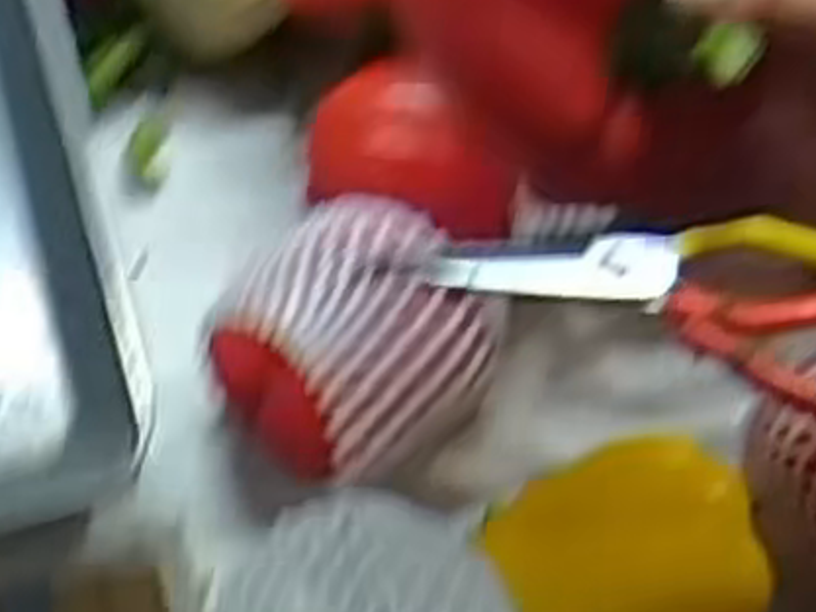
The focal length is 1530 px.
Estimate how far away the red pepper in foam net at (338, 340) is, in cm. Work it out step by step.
Edge pixels: (242, 432), (445, 235)
Real span ≈ 10.7 cm
Apparent span = √((445 − 242)² + (432 − 235)²) = 283 px
Distance from the camera = focal length × real span / apparent span = 1530 × 10.7 / 283 = 57.8 cm
